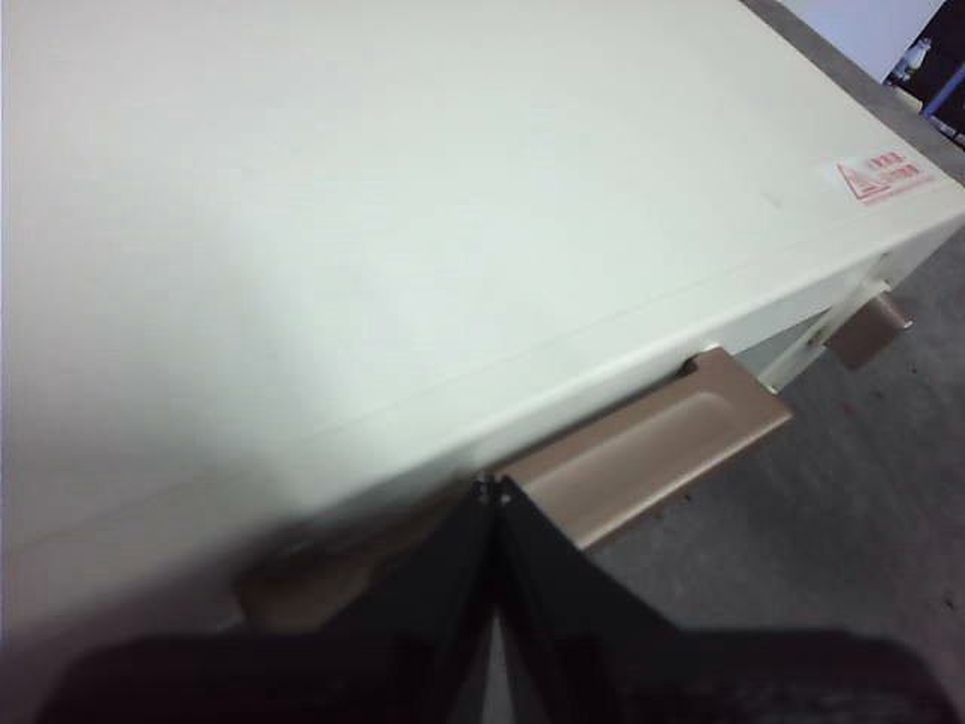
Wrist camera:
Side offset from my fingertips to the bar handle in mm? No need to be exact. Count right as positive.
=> 35
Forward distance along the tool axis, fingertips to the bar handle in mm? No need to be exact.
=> 38
